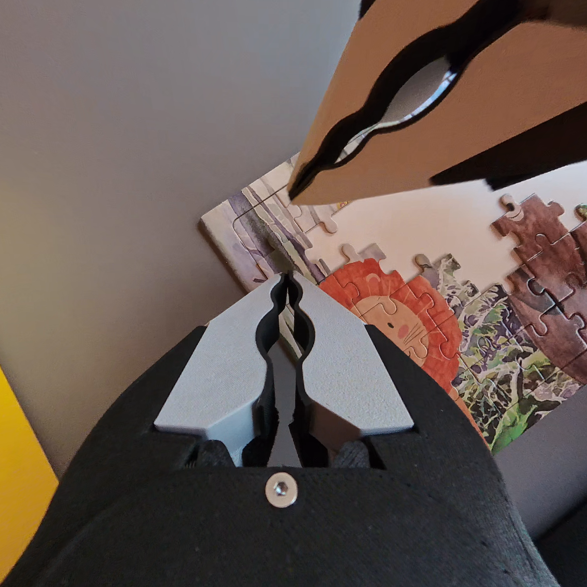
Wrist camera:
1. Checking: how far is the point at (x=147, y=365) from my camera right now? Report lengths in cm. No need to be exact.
That's 16 centimeters.
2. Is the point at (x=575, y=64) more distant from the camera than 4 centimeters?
yes
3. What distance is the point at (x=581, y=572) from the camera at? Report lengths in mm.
140 millimeters from the camera.
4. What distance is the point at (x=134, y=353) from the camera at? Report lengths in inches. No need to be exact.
Estimated at 6 inches.
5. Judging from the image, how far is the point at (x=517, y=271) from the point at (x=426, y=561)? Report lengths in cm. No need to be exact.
Roughly 18 centimeters.
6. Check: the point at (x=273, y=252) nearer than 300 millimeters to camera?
yes
